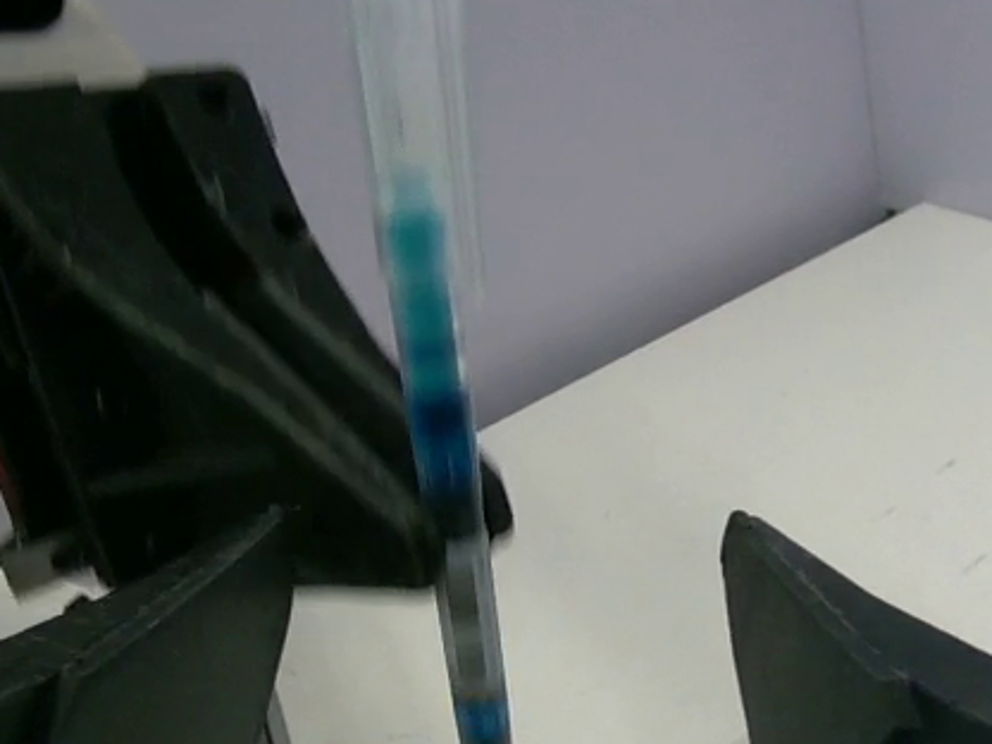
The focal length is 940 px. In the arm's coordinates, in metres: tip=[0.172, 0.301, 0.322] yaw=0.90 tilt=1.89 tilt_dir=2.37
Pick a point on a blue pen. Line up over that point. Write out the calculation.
Blue pen: pixel (420, 282)
Going straight down, the gripper lands at: (504, 537)
Gap right in the picture ≈ 0.004 m
Gap up in the picture ≈ 0.000 m
Picture right, in the arm's axes = (cos(yaw), sin(yaw)) = (cos(0.90), sin(0.90)) = (0.622, 0.783)
Picture up, in the arm's axes = (-sin(yaw), cos(yaw)) = (-0.783, 0.622)
Move = gap right × picture right + gap up × picture up = 0.004 × (0.622, 0.783) + 0.000 × (-0.783, 0.622) = (0.002, 0.003) m
Target = tip + move = (0.172, 0.301) + (0.002, 0.003) = (0.174, 0.304) m
Distance to move = √(0.002² + 0.003²) = 0.004 m
Lined up before the move (within 0.02 m)? 0.004 < 0.02, so yes
